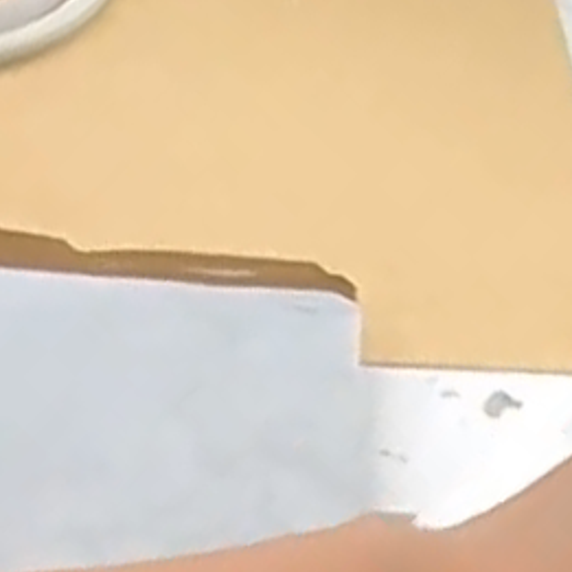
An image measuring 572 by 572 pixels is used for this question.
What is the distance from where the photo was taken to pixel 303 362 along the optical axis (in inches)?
21.92

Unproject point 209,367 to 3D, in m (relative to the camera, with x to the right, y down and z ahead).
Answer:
(-0.031, 0.032, 0.552)

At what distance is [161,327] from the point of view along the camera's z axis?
1.836 ft

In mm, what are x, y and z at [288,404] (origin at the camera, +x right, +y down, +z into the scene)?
(1, 46, 546)

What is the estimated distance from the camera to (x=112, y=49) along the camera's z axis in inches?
29.53

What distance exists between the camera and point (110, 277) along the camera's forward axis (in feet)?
1.913

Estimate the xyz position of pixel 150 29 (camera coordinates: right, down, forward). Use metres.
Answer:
(-0.076, -0.143, 0.762)

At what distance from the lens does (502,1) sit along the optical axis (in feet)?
2.658

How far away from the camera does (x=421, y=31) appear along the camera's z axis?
78.4 cm

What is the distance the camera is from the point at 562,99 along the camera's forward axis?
744mm

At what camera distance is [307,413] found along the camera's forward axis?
1.786 feet

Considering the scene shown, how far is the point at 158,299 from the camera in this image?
0.569 meters
